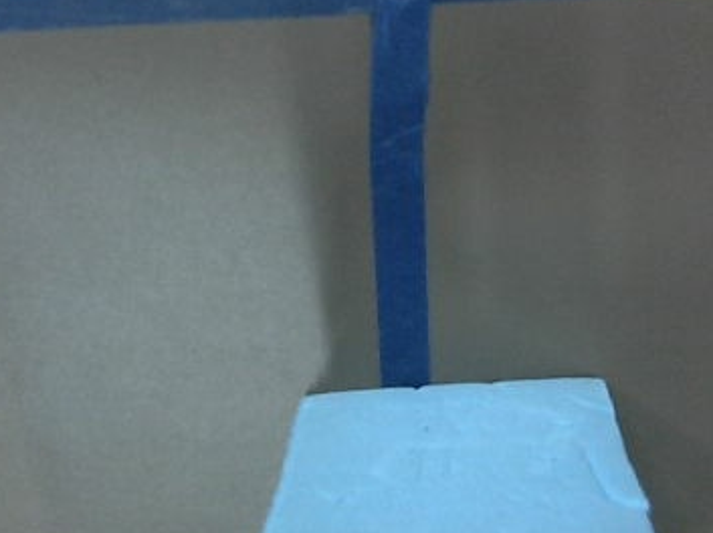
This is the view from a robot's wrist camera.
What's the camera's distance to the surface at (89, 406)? 19.9 centimetres
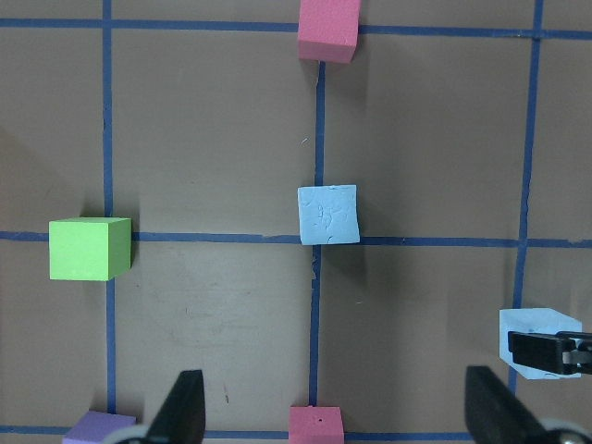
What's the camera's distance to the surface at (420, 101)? 49.0 centimetres
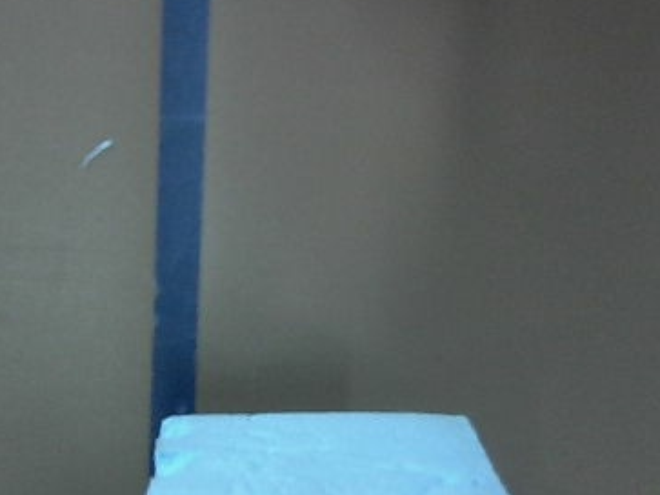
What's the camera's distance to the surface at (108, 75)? 18.1 centimetres
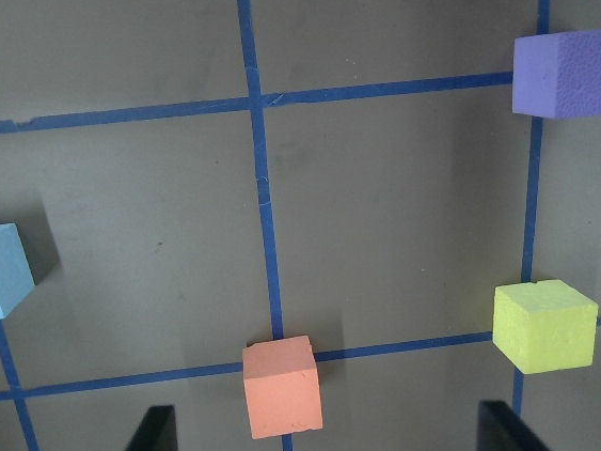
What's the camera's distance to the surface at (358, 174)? 42.6 centimetres
